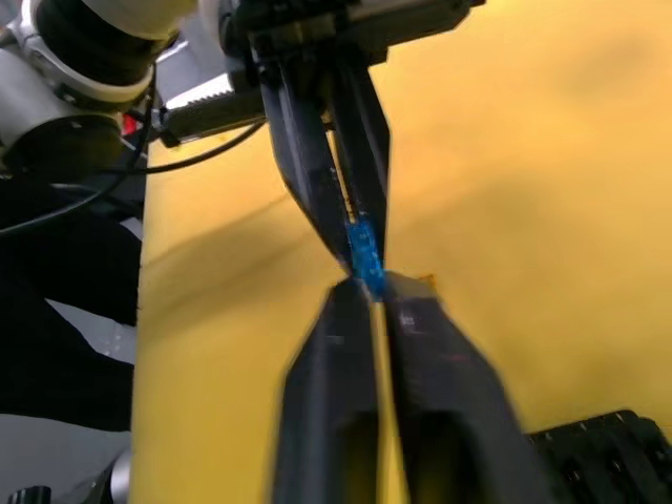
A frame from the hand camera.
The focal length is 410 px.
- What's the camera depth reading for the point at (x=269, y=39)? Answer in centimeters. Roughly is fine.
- 12cm.
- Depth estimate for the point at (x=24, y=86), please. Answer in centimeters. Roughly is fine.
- 22cm.
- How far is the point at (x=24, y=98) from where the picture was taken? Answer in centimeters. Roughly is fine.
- 22cm.
